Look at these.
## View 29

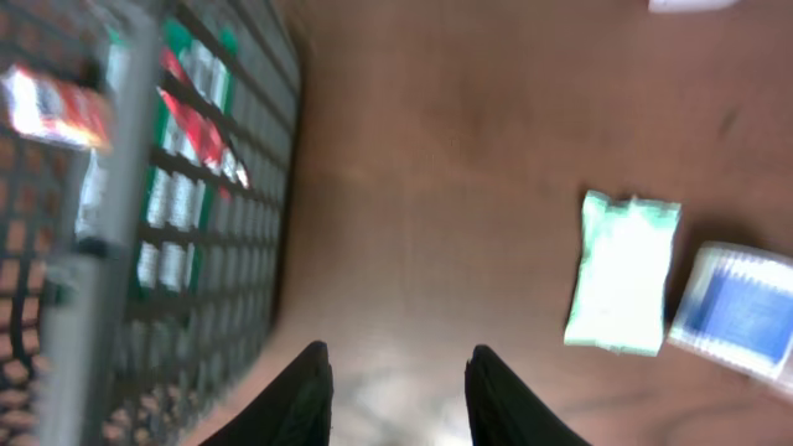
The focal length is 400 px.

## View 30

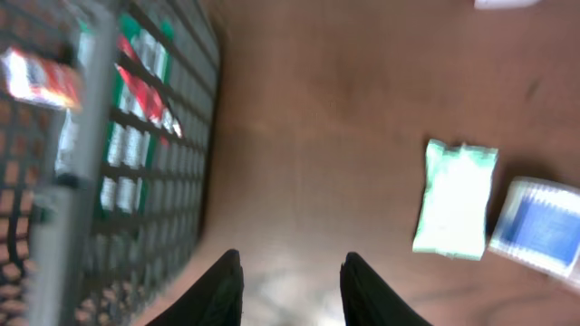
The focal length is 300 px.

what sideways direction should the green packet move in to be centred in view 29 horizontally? left
